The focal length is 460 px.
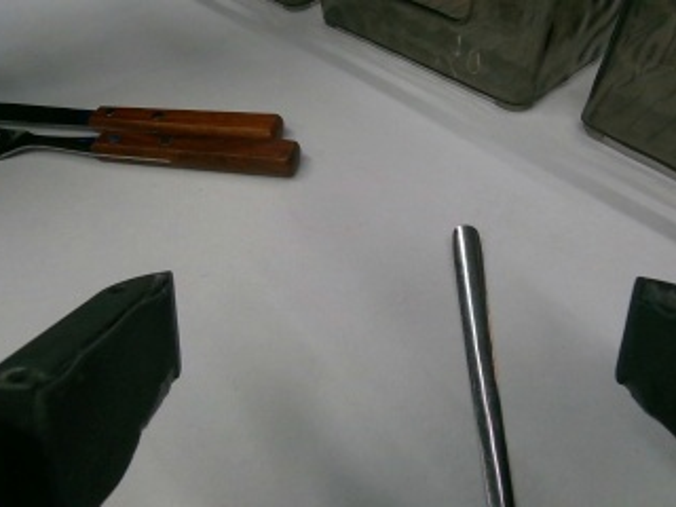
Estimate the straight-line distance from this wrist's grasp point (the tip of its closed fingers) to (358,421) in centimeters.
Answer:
4.5

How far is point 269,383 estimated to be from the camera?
139 millimetres

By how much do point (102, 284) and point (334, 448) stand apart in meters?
0.106

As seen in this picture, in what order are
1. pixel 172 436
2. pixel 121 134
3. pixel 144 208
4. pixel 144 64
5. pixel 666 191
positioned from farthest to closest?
pixel 144 64 > pixel 121 134 > pixel 144 208 > pixel 666 191 > pixel 172 436

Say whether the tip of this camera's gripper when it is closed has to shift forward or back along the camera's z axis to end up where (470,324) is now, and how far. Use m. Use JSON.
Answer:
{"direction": "forward", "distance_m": 0.032}

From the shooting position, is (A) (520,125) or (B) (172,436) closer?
(B) (172,436)

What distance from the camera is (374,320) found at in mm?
149

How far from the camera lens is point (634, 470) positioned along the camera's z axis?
0.371 ft

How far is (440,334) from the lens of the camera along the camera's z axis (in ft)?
0.469

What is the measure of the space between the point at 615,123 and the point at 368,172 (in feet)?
0.338

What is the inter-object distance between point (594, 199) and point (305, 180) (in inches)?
4.47

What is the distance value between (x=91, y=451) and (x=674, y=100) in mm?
203

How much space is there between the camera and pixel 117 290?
80mm

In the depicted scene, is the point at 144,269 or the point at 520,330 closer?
the point at 520,330

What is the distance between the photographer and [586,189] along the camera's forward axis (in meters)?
0.174

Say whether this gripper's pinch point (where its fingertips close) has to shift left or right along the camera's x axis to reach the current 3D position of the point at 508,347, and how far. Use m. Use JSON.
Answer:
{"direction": "right", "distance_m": 0.040}

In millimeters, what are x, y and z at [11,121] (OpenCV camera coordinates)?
(-166, -67, 236)

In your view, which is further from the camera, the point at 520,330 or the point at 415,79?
the point at 415,79

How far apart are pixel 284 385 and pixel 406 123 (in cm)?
13.2

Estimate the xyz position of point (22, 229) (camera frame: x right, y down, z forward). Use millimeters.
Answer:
(-132, -10, 195)

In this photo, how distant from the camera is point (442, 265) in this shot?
0.159 metres

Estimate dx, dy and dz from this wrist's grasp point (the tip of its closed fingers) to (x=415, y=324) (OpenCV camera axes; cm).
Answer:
(1.3, 1.6, 3.4)

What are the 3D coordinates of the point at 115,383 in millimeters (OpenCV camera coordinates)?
(-33, 19, 69)

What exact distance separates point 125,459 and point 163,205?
13.9 centimetres

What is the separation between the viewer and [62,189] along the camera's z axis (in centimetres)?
20.9

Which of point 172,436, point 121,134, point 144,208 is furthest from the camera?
point 121,134

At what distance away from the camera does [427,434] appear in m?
0.125
